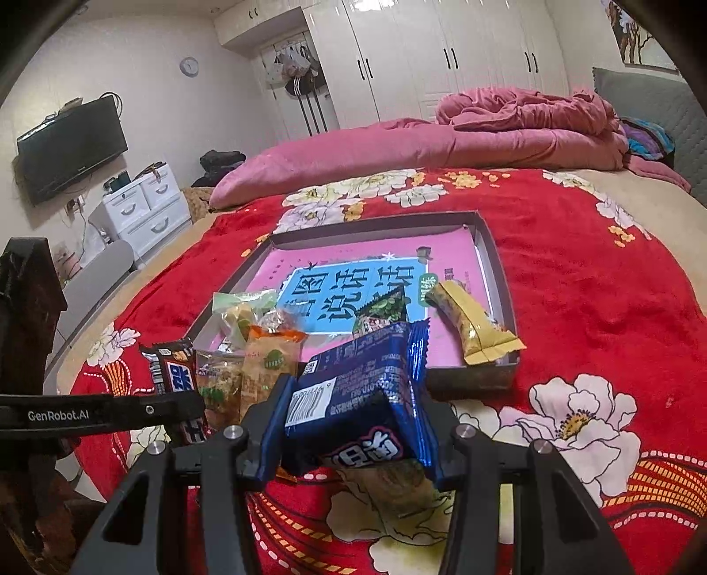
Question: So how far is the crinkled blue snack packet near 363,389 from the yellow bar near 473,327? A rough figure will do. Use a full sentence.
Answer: The vector from the crinkled blue snack packet near 363,389 to the yellow bar near 473,327 has a length of 10 centimeters.

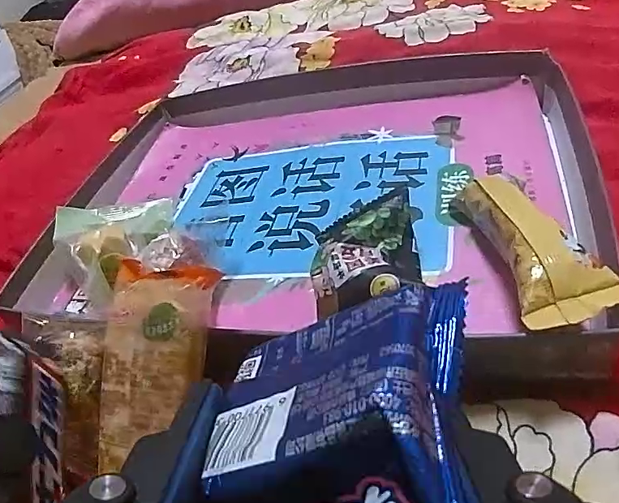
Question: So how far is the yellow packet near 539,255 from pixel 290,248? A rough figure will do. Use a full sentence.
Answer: The vector from the yellow packet near 539,255 to pixel 290,248 has a length of 13 centimeters.

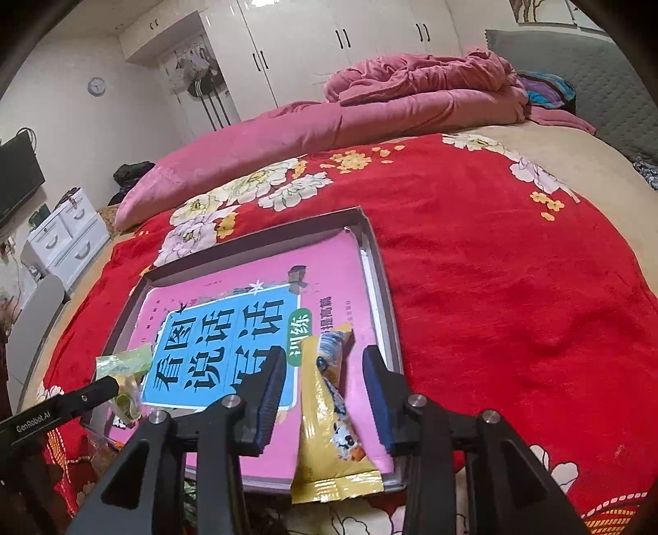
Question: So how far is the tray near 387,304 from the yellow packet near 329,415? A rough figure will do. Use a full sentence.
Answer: The vector from the tray near 387,304 to the yellow packet near 329,415 has a length of 8 centimeters.

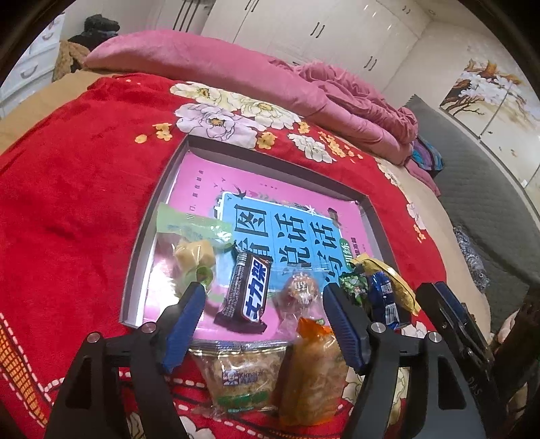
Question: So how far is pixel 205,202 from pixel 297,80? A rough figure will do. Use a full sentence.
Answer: The vector from pixel 205,202 to pixel 297,80 has a length of 59 centimeters.

